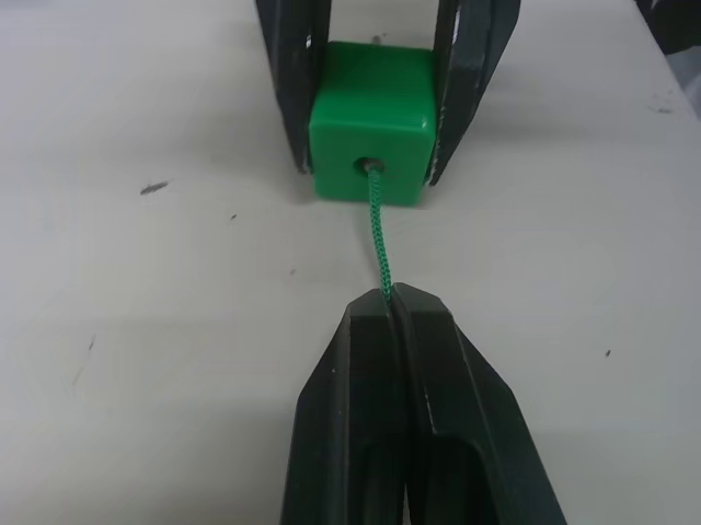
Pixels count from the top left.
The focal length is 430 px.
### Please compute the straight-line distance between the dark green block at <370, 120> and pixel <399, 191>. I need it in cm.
2.2

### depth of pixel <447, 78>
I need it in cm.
9.1

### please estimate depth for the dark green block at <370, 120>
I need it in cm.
9.2

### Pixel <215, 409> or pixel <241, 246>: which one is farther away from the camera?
pixel <241, 246>

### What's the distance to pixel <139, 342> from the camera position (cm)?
9.6

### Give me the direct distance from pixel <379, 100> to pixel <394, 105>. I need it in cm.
0.4

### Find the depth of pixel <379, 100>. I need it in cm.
9.4

